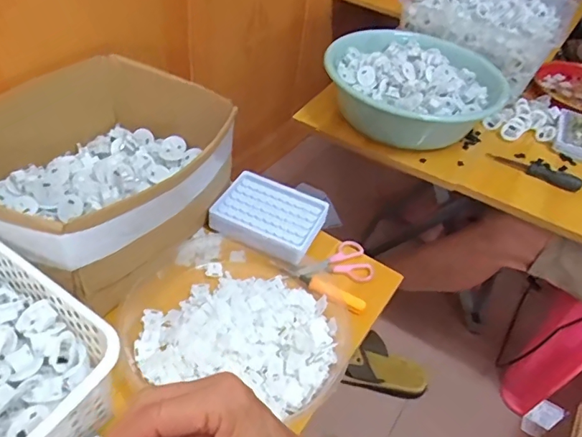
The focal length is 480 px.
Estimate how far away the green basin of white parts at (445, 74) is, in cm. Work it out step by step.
Opposite edges: (324, 51), (501, 108)
Real size: about 32.4 cm
Size in the image = sqrt((501 - 324)^2 + (108 - 51)^2) = 186 px
Depth = focal length * real size / size in the image = 480 * 32.4 / 186 = 83.6 cm
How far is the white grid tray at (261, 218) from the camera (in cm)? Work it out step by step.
Opposite edges: (220, 195), (316, 236)
Real size: about 13.8 cm
Size in the image = sqrt((316 - 220)^2 + (236 - 195)^2) = 104 px
Depth = focal length * real size / size in the image = 480 * 13.8 / 104 = 63.7 cm
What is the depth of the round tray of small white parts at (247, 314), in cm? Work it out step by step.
Opposite edges: (124, 301), (347, 360)
Real size: about 25.2 cm
Size in the image = sqrt((347 - 124)^2 + (360 - 301)^2) = 231 px
Depth = focal length * real size / size in the image = 480 * 25.2 / 231 = 52.4 cm
